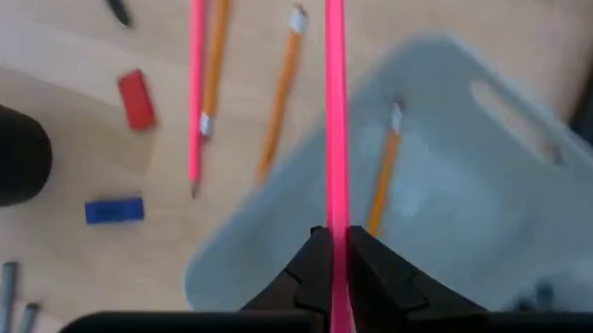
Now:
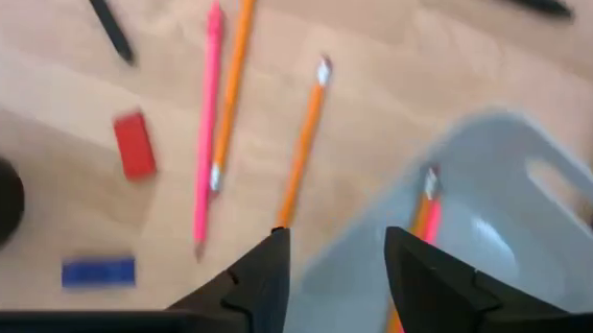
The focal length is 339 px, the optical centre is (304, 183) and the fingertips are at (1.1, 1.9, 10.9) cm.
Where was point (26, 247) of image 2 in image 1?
[56, 193]
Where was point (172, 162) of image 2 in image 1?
[168, 112]
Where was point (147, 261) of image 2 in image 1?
[152, 198]
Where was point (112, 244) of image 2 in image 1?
[123, 187]
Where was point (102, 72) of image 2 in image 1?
[105, 36]
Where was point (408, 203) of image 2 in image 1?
[376, 135]
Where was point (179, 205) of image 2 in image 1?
[175, 149]
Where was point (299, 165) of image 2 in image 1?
[279, 107]
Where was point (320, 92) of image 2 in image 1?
[296, 39]
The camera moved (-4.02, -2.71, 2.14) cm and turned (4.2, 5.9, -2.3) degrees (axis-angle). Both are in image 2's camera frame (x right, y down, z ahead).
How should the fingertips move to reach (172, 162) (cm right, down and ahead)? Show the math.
Same point in image 1: (168, 112)
Lens distortion: small
With the camera's turn undone = (168, 112) rotated by (-4.2, -5.9, 2.3) degrees = (130, 129)
Shift in x = 130 - 172 = -42 px
Pixels from centre = 130 - 304 = -174 px
Depth = (focal length × move right - pixels from centre × move ahead) / shift = (339 × (-4.02) - (-174) × 2.14) / (-42) = (-1362.78 - (-372.36)) / (-42) = -990.42 / (-42) = 23.6 cm
Right of the camera = (x - centre x) × depth / focal length = (172 - 304) × 23.6 / 339 = -9.2 cm
Down from the camera = (y - centre y) × depth / focal length = (162 - 183) × 23.6 / 339 = -1.5 cm
From the fingertips = (right, down, depth) - fingertips = (-9.2, -1.5, 23.6) - (1.1, 1.9, 10.9) = (-10.3, -3.4, 12.7) cm
Between the fingers? no
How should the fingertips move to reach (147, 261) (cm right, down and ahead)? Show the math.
Same point in image 1: (152, 198)
Lens distortion: small
With the camera's turn undone = (152, 198) rotated by (-4.2, -5.9, 2.3) degrees = (106, 217)
Shift in y = 217 - 261 = -44 px
Pixels from centre = 217 - 183 = 34 px
Depth = (focal length × move down - pixels from centre × move ahead) / shift = (339 × (-2.71) - 34 × 2.14) / (-44) = (-918.69 - 72.76) / (-44) = -991.45 / (-44) = 22.5 cm
Right of the camera = (x - centre x) × depth / focal length = (147 - 304) × 22.5 / 339 = -10.4 cm
Down from the camera = (y - centre y) × depth / focal length = (261 - 183) × 22.5 / 339 = 5.2 cm
From the fingertips = (right, down, depth) - fingertips = (-10.4, 5.2, 22.5) - (1.1, 1.9, 10.9) = (-11.5, 3.3, 11.6) cm
Between the fingers? no
